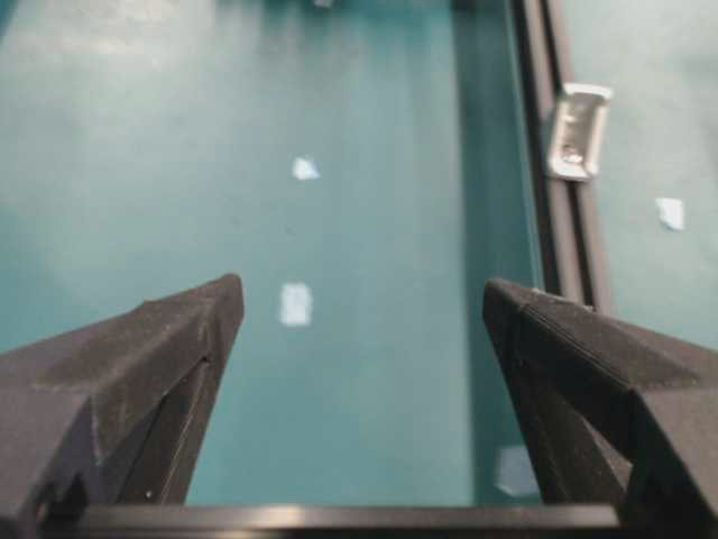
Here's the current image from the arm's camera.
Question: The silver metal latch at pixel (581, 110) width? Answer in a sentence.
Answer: The silver metal latch at pixel (581, 110) is approximately 2.2 cm in width.

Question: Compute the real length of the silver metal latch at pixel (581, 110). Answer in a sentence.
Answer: The length of the silver metal latch at pixel (581, 110) is about 3.8 cm.

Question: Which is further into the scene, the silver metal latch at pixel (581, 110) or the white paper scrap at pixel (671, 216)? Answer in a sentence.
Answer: Between the silver metal latch at pixel (581, 110) and the white paper scrap at pixel (671, 216), the more distant from the lens is the white paper scrap.

